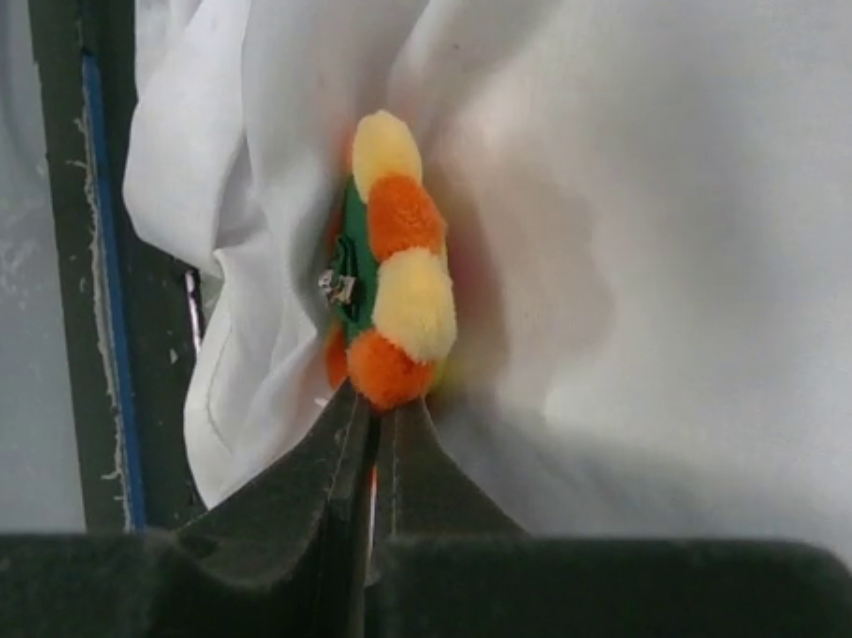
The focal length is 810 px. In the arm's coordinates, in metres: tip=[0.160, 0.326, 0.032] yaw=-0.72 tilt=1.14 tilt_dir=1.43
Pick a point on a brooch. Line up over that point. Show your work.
Brooch: pixel (397, 292)
Spot straight below the gripper: (449, 391)
Error right in the picture ≈ 0.020 m (measured in the arm's xy plane; from this camera angle, the point appears left of the landing spot)
Error up in the picture ≈ 0.020 m
Picture right, in the arm's axes = (cos(yaw), sin(yaw)) = (cos(-0.72), sin(-0.72)) = (0.752, -0.659)
Picture up, in the arm's axes = (-sin(yaw), cos(yaw)) = (0.659, 0.752)
Move = error right × picture right + error up × picture up = 0.020 × (0.752, -0.659) + 0.020 × (0.659, 0.752) = (0.028, 0.002) m
Goal = tip + move = (0.160, 0.326) + (0.028, 0.002) = (0.188, 0.328) m
Length of the move = √(0.028² + 0.002²) = 0.028 m
Already lined up (within 0.02 m)? 0.028 ≥ 0.02, so no
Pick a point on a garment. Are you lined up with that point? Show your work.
Garment: pixel (822, 227)
Spot straight below the gripper: (449, 391)
Error right in the picture ≈ 0.071 m
Error up in the picture ≈ 0.029 m
Picture right, in the arm's axes = (cos(yaw), sin(yaw)) = (cos(-0.72), sin(-0.72)) = (0.752, -0.659)
Picture up, in the arm's axes = (-sin(yaw), cos(yaw)) = (0.659, 0.752)
Move = error right × picture right + error up × picture up = 0.071 × (0.752, -0.659) + 0.029 × (0.659, 0.752) = (0.073, -0.025) m
Goal = tip + move = (0.160, 0.326) + (0.073, -0.025) = (0.233, 0.301) m
Length of the move = √(0.073² + (-0.025)²) = 0.077 m
Lined up (within 0.02 m)? 0.077 ≥ 0.02, so no
